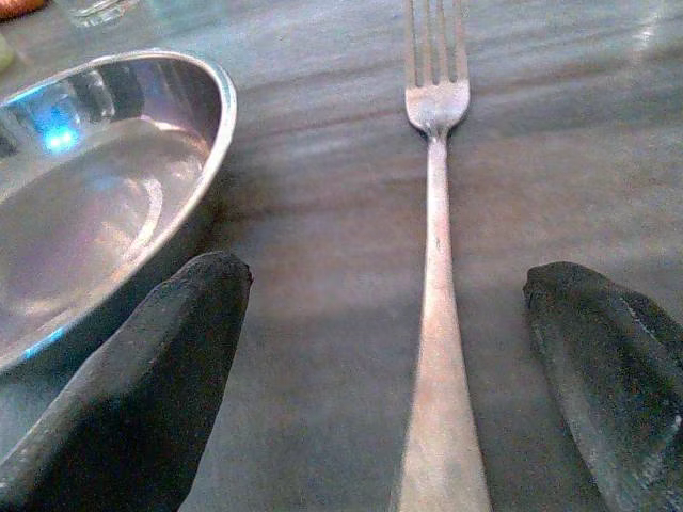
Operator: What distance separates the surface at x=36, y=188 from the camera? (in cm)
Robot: 17.5 cm
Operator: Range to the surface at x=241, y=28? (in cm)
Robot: 22.9 cm
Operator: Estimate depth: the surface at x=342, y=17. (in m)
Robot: 0.205 m
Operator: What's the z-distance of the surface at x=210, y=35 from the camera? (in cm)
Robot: 23.5 cm
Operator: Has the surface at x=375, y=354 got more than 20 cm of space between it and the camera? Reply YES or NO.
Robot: NO
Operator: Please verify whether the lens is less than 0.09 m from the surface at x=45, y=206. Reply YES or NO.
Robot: NO
